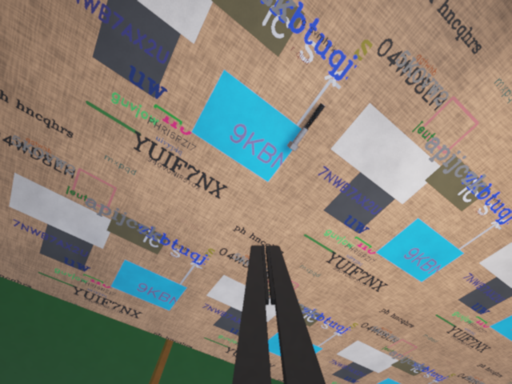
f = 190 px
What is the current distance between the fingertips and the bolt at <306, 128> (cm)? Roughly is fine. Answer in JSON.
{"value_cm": 9}

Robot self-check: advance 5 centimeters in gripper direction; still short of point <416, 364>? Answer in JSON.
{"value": true}

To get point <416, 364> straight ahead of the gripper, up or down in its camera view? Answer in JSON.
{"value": "down"}

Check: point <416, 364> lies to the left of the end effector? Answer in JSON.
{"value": false}

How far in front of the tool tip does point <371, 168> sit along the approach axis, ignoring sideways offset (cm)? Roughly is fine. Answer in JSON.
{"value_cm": 6}

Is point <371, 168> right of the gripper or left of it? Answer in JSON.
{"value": "right"}

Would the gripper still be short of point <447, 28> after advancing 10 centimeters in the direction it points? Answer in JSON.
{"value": false}

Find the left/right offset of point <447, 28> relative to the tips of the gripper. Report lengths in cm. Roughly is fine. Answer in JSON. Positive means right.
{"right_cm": 12}

